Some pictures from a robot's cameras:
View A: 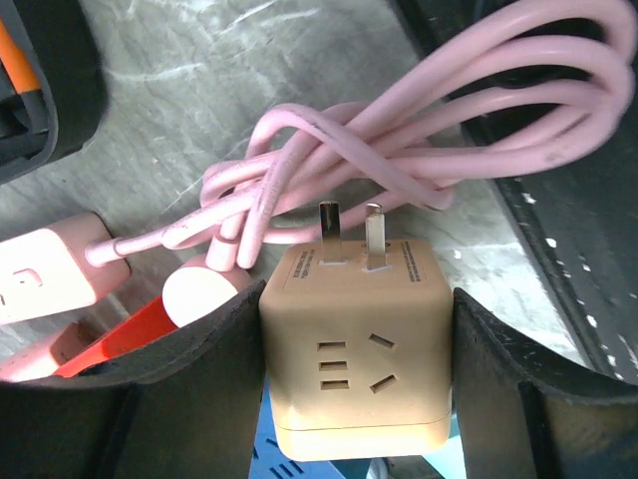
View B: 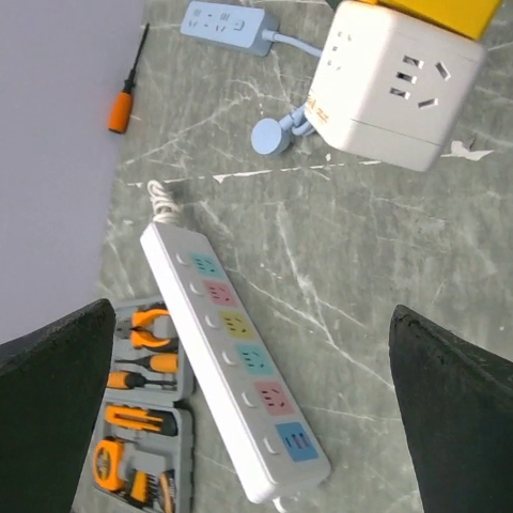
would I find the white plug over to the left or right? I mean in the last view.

right

